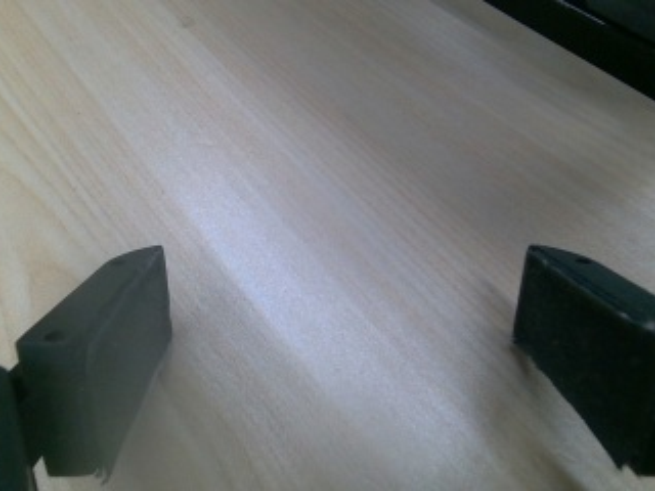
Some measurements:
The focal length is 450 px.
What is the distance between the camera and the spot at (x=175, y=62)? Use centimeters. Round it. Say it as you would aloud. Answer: fourteen centimetres
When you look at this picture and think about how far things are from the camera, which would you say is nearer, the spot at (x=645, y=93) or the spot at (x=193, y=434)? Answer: the spot at (x=193, y=434)
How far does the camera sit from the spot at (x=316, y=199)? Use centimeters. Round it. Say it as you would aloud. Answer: twelve centimetres
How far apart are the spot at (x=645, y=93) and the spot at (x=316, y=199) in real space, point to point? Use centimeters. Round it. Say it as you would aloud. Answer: eleven centimetres
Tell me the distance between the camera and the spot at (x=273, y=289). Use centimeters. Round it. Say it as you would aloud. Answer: eleven centimetres
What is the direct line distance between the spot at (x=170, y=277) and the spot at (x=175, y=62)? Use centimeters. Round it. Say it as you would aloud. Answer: eight centimetres
